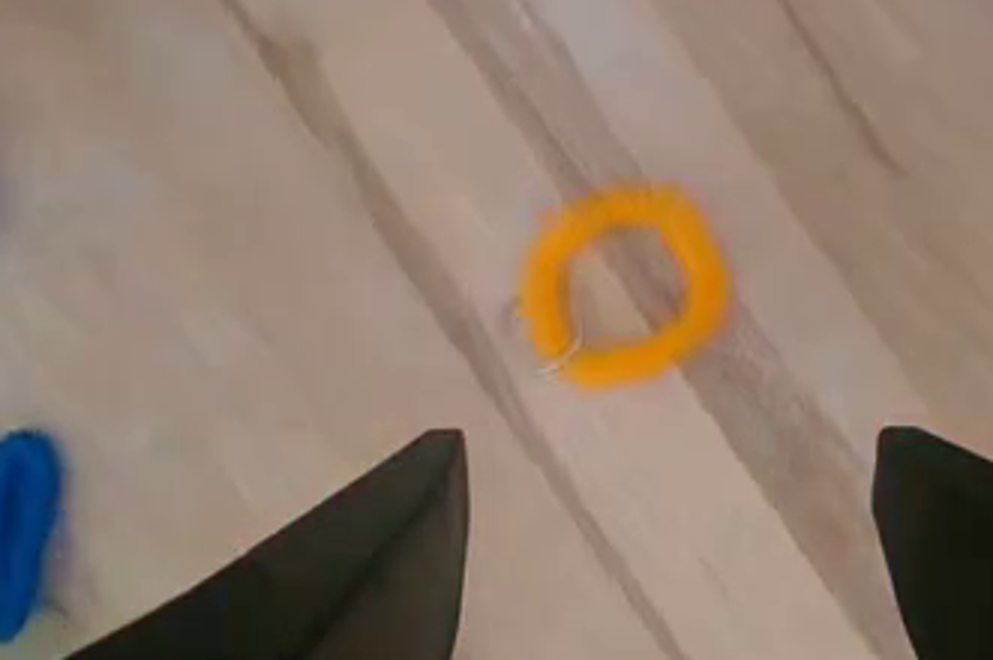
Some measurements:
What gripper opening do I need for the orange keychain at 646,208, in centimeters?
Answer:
5.4
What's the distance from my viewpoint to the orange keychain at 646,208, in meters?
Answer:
0.248
